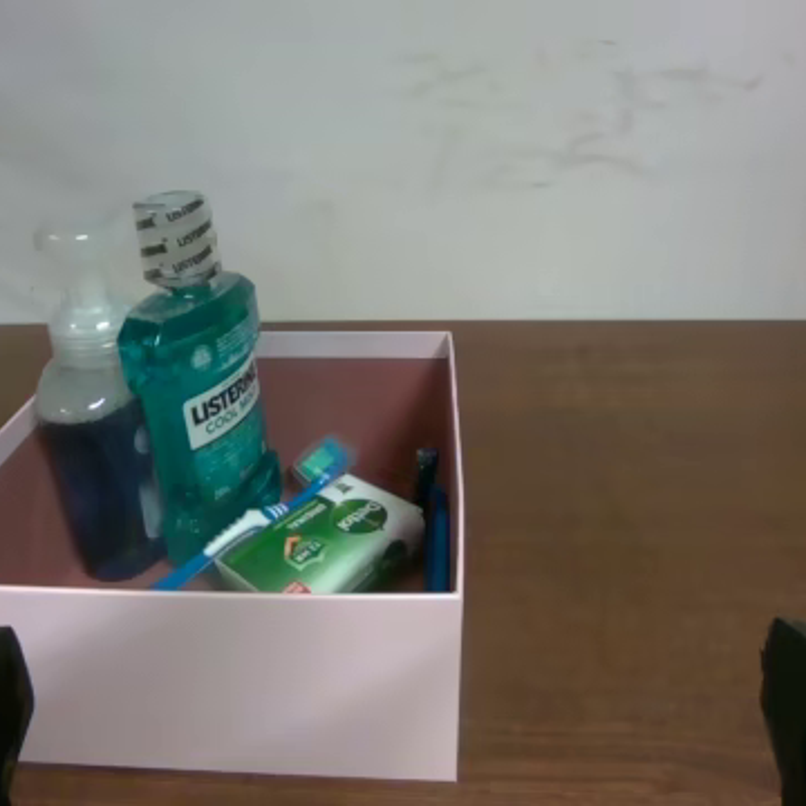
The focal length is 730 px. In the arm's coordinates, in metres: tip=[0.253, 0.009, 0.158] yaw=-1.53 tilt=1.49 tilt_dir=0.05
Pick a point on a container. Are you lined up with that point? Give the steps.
Container: at (162, 675)
Spot straight below the gripper: below the image
Error right in the image ≈ -0.074 m
Error up in the image ≈ 0.096 m
Image right, in the arm's axes = (cos(yaw), sin(yaw)) = (cos(-1.53), sin(-1.53)) = (0.041, -0.999)
Image up, in the arm's axes = (-sin(yaw), cos(yaw)) = (0.999, 0.041)
Move = error right × image right + error up × image up = -0.074 × (0.041, -0.999) + 0.096 × (0.999, 0.041) = (0.093, 0.078) m
Goal = tip + move = (0.253, 0.009) + (0.093, 0.078) = (0.346, 0.087) m
Length of the move = √(0.093² + 0.078²) = 0.121 m
Lined up (within 0.02 m)? 0.121 ≥ 0.02, so no
